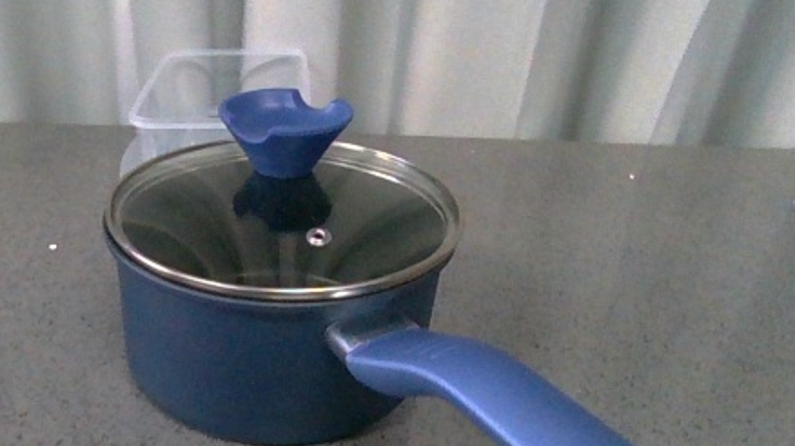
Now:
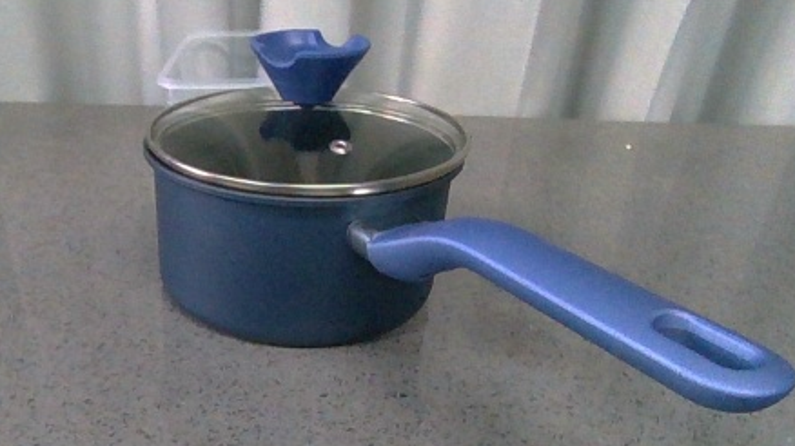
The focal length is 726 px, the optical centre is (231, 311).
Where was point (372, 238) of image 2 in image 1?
[352, 348]
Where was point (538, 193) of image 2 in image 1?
[536, 237]
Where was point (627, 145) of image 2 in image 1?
[630, 175]
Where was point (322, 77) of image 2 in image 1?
[300, 151]
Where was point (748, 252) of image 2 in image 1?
[761, 314]
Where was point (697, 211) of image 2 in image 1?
[706, 259]
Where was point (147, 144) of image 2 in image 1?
[107, 220]
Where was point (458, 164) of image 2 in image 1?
[448, 250]
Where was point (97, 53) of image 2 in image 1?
[71, 69]
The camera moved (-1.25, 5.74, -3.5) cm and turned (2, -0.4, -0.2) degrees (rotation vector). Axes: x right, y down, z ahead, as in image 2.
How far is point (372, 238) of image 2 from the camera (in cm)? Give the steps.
Match in image 1: (352, 348)
Lens distortion: small
Without the rotation = (352, 348) rotated by (-2, 0.4, 0.2) degrees = (357, 374)
Disparity in y = 374 - 238 = 136 px
Pixels from centre = 374 - 311 = 63 px
Depth = (focal length * move down - pixels from centre * move ahead) / disparity = (726 * 5.74 - 63 * (-3.5)) / 136 = (4167.24 - (-220.5)) / 136 = 4387.74 / 136 = 32.3 cm
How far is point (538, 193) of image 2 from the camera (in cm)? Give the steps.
Match in image 1: (536, 237)
Lens distortion: small
Without the rotation = (536, 237) rotated by (-2, 0.4, 0.2) degrees = (541, 263)
Disparity in y = 263 - 193 = 70 px
Pixels from centre = 263 - 311 = -48 px
Depth = (focal length * move down - pixels from centre * move ahead) / disparity = (726 * 5.74 - (-48) * (-3.5)) / 70 = (4167.24 - 168) / 70 = 3999.24 / 70 = 57.1 cm
